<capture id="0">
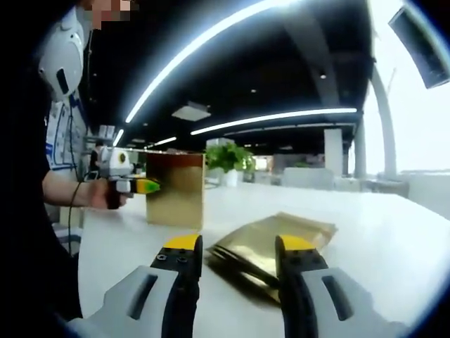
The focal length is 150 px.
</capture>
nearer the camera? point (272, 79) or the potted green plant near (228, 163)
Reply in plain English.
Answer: The nearer to the camera, of point (272, 79) and the potted green plant near (228, 163), is the potted green plant near (228, 163).
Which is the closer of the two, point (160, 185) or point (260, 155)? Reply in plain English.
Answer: Between point (160, 185) and point (260, 155), the one more in the foreground is point (160, 185).
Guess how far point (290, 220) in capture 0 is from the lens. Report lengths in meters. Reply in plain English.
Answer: The distance between the lens and point (290, 220) in capture 0 is 0.23 m.
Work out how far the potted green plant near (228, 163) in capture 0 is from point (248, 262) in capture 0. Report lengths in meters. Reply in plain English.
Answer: The distance separating the potted green plant near (228, 163) in capture 0 and point (248, 262) in capture 0 is roughly 0.90 m.
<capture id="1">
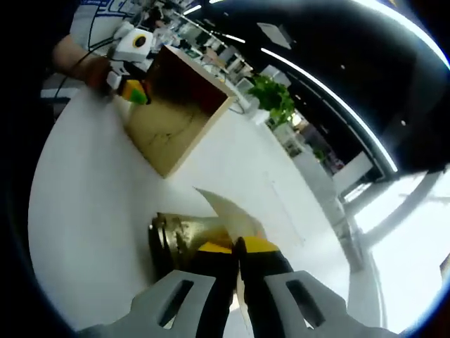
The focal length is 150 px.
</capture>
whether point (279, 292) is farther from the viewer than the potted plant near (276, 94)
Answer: no
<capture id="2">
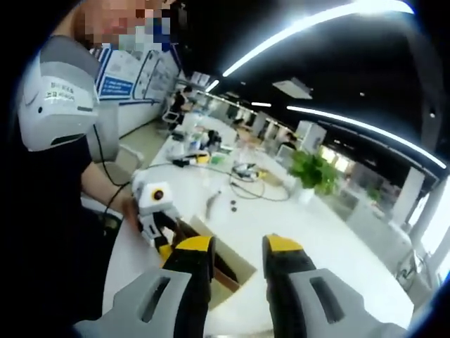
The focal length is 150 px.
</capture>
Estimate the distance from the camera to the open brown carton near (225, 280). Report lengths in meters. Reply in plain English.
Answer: The open brown carton near (225, 280) sits 0.14 m from the camera.
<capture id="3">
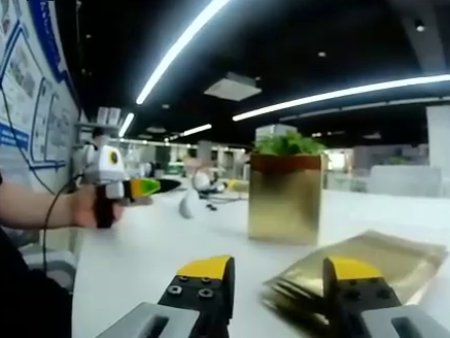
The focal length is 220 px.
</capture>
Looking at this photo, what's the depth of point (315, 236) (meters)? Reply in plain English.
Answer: From the lens, point (315, 236) is about 0.32 m away.
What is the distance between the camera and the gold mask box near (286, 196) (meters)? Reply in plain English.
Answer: The camera sees the gold mask box near (286, 196) at a depth of 0.34 m.
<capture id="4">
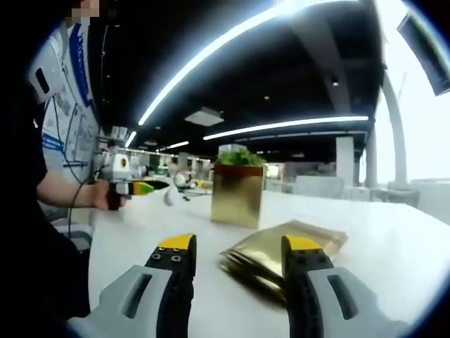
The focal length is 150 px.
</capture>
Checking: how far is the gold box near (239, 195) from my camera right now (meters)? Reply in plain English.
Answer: The gold box near (239, 195) appears at a camera distance of 0.35 m.
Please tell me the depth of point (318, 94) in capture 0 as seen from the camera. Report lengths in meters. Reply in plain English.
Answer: Measured from the camera, point (318, 94) in capture 0 is 2.96 m away.
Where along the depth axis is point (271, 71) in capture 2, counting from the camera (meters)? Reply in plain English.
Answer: The distance from the camera to point (271, 71) in capture 2 comes out to 3.38 m.
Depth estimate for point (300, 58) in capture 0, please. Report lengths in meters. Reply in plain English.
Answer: Along the camera's viewing axis, point (300, 58) in capture 0 is 1.95 m out.
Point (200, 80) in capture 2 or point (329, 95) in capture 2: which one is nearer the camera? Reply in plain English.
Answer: Comparing point (200, 80) in capture 2 with point (329, 95) in capture 2, the nearer to the camera is point (329, 95) in capture 2.
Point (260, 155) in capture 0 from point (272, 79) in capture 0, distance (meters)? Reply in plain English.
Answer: Measured in 3D, the distance from point (260, 155) in capture 0 to point (272, 79) in capture 0 is 3.26 m.
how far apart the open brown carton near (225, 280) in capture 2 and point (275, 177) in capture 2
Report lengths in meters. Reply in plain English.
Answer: The real-world distance between the open brown carton near (225, 280) in capture 2 and point (275, 177) in capture 2 is approximately 1.03 m.
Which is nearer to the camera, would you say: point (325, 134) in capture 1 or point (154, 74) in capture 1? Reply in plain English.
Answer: Of point (325, 134) in capture 1 and point (154, 74) in capture 1, the lower depth value goes to point (154, 74) in capture 1.
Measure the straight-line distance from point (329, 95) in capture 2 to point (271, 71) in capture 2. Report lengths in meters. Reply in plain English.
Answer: The distance separating point (329, 95) in capture 2 and point (271, 71) in capture 2 is roughly 1.72 m.
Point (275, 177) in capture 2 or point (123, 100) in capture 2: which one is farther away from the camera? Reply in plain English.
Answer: Depth comparison of point (275, 177) in capture 2 and point (123, 100) in capture 2: the farther is point (123, 100) in capture 2.
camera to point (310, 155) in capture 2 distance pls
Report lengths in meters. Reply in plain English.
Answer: Seen from the camera, point (310, 155) in capture 2 lies at a depth of 0.82 m.
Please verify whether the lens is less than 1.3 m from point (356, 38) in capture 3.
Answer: no
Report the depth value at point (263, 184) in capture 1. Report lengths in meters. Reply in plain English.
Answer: Measured from the camera, point (263, 184) in capture 1 is 0.44 m away.
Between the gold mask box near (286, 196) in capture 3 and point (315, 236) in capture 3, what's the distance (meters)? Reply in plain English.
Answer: The distance of the gold mask box near (286, 196) in capture 3 from point (315, 236) in capture 3 is about 0.08 m.
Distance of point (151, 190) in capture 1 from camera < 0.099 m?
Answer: no
